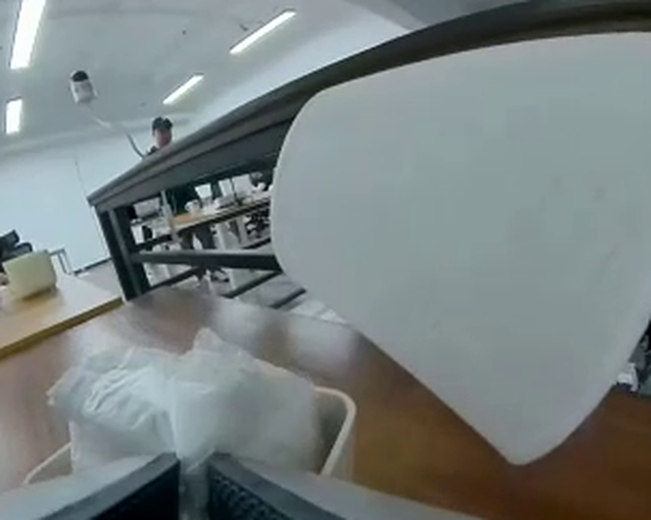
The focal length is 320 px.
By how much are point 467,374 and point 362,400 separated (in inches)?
4.64

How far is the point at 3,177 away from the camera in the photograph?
325.4 centimetres

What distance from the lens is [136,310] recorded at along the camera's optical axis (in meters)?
0.49

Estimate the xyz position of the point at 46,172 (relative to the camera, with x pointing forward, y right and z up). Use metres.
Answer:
(3.734, -4.116, 1.547)

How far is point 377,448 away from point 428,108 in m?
0.19

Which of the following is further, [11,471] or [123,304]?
[123,304]

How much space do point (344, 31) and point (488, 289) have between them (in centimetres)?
524.2

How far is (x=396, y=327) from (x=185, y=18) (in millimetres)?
4638

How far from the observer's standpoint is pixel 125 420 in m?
0.09

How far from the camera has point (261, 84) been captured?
16.129 ft

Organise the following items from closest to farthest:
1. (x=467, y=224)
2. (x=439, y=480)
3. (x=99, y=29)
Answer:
(x=467, y=224)
(x=439, y=480)
(x=99, y=29)

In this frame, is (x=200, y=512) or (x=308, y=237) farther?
(x=308, y=237)

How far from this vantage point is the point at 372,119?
0.17 m

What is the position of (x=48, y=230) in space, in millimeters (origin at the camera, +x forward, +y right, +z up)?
(3723, -4077, 591)

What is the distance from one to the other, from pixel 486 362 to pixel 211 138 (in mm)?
469

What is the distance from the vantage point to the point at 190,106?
4.91m

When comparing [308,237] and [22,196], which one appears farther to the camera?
[22,196]

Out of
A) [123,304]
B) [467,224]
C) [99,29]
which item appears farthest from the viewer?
[99,29]

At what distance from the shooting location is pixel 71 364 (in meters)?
0.32

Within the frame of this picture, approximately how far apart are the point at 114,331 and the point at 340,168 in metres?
0.43

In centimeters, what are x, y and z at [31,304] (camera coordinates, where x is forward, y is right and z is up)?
(59.7, -74.1, -9.7)

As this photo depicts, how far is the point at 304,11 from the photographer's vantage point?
385.3 centimetres

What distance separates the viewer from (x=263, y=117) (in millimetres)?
403
